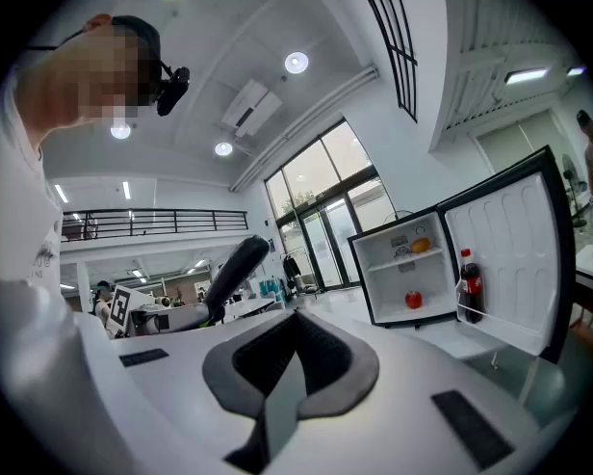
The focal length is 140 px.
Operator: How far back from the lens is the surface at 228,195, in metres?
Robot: 4.93
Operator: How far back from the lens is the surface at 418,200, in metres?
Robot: 2.34
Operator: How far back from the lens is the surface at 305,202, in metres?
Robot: 4.27
